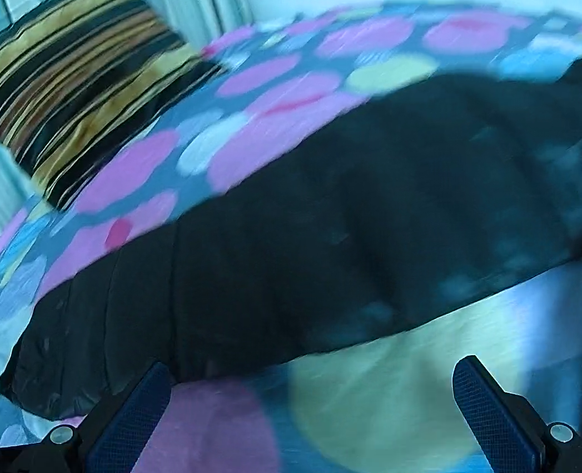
Q1. Estimate the true distance between the spot at 169,347 and the spot at 334,300.
A1. About 8.2 cm apart.

Q2. How far off is the spot at 169,347 from whoever took this picture?
A2. About 15.0 cm from the camera.

Q3. please estimate depth for the spot at 386,50
A3. Depth: 39.2 cm.

Q4. Report the depth value at the spot at 261,273.
A4. That's 17.1 cm.

Q5. For the log: distance between the spot at 307,1 and the spot at 345,162?
A5. Approximately 77.4 cm.

